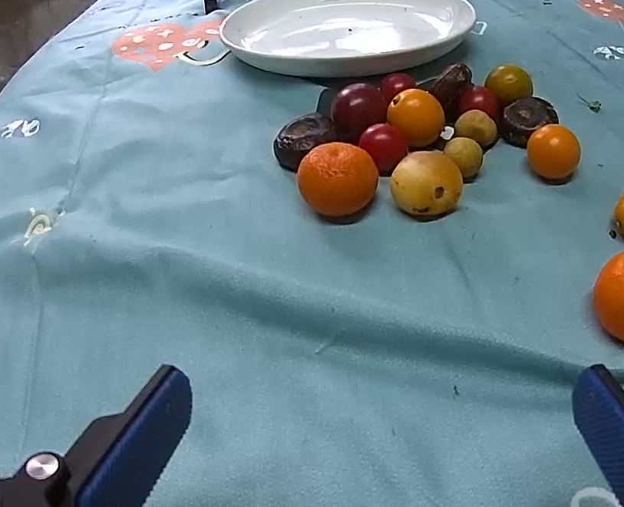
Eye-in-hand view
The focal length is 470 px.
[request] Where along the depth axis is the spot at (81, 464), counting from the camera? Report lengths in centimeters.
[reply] The depth is 7.4 centimeters.
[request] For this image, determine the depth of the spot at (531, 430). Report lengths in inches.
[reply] It's roughly 6.2 inches from the lens.
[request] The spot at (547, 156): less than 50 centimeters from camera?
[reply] yep
